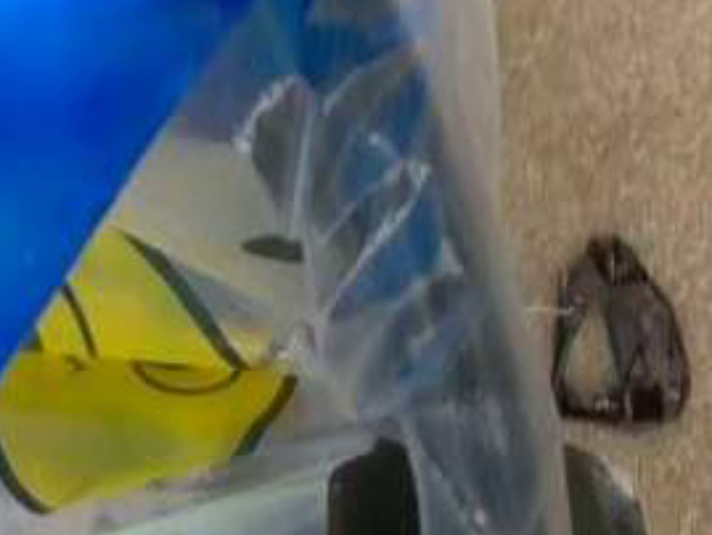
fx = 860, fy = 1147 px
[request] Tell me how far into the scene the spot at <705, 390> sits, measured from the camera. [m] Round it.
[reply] around 0.35 meters
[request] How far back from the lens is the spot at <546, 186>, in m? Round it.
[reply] around 0.40 meters
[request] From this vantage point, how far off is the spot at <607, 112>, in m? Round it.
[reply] around 0.39 meters
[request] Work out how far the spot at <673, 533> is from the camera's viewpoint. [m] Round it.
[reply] around 0.35 meters
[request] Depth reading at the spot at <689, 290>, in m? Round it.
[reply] around 0.36 meters
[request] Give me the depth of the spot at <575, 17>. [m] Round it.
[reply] around 0.40 meters
